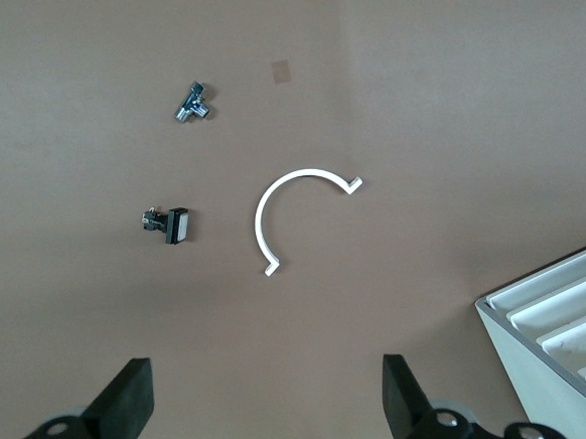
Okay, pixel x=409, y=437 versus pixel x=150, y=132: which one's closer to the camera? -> Pixel x=409, y=437.
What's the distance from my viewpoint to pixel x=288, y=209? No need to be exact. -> ~591 mm.
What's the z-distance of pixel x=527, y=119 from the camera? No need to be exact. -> ~570 mm.
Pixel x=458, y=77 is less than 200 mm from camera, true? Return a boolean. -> False
